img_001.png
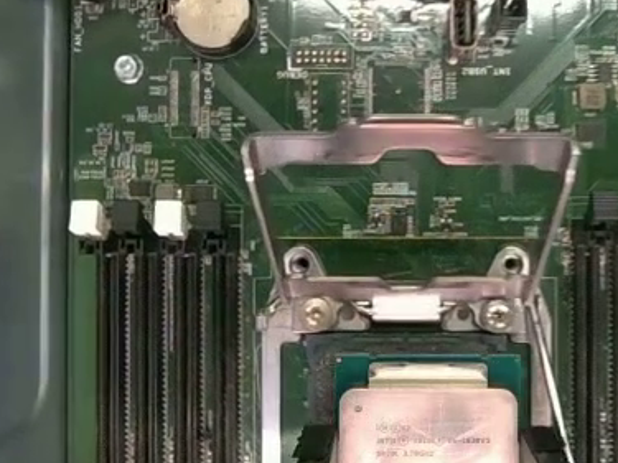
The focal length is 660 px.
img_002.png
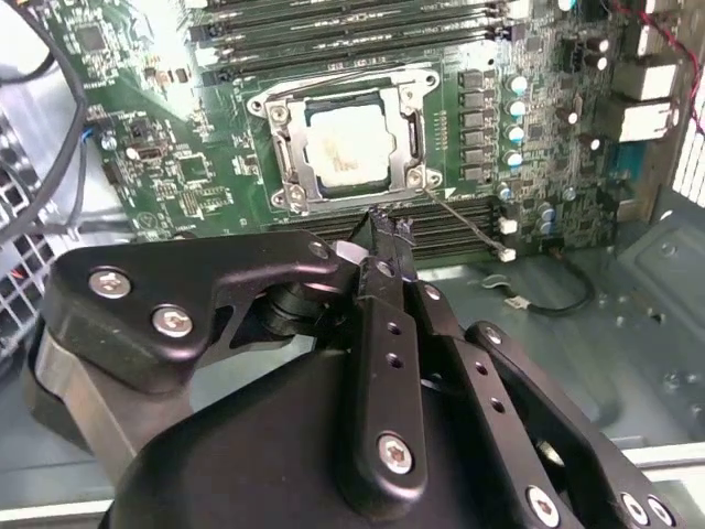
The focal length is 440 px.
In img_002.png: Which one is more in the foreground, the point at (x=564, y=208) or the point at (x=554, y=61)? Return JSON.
{"value": "point at (x=554, y=61)"}
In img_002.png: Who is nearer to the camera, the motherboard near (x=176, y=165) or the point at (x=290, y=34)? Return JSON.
{"value": "point at (x=290, y=34)"}
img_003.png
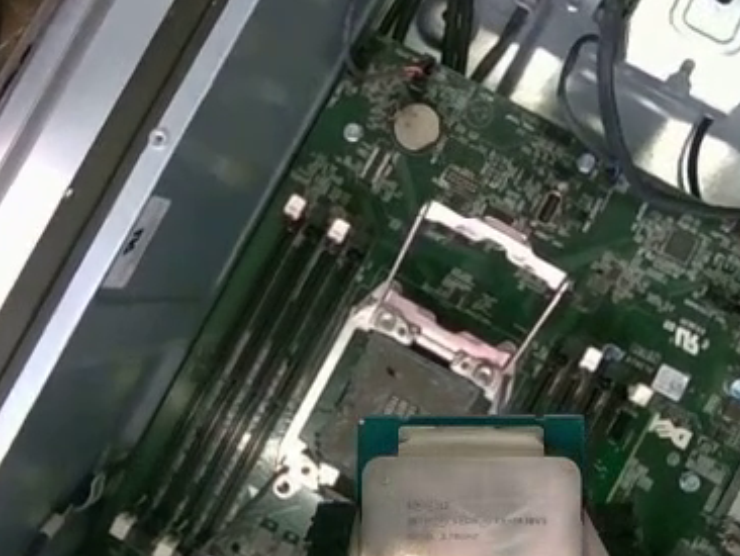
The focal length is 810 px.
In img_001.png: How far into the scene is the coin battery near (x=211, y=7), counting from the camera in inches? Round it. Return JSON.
{"value_in": 7}
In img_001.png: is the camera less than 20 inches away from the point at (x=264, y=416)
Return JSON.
{"value": true}
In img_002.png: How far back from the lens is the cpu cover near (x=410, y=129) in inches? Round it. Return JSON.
{"value_in": 9}
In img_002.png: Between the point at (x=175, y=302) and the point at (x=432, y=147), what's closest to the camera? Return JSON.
{"value": "point at (x=175, y=302)"}
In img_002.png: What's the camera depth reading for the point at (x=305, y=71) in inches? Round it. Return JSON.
{"value_in": 9}
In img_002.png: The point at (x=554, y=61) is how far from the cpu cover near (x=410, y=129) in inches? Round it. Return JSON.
{"value_in": 3}
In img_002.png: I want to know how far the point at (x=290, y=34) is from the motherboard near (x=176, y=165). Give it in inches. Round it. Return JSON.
{"value_in": 4}
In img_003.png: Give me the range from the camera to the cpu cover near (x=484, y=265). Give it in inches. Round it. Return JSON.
{"value_in": 13}
